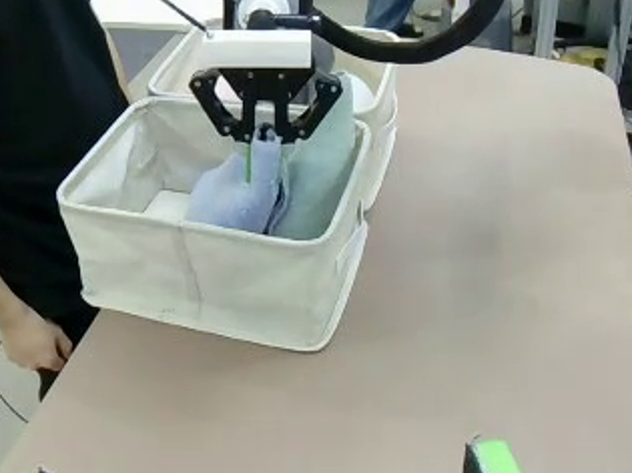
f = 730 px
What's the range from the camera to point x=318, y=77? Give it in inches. 23.8 inches.
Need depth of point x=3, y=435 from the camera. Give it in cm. 161.1 centimeters.
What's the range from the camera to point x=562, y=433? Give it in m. 0.647 meters.
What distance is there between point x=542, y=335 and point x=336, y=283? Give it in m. 0.230 meters.
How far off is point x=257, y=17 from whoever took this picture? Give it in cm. 50.7 centimeters.
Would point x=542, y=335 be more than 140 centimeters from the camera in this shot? No.
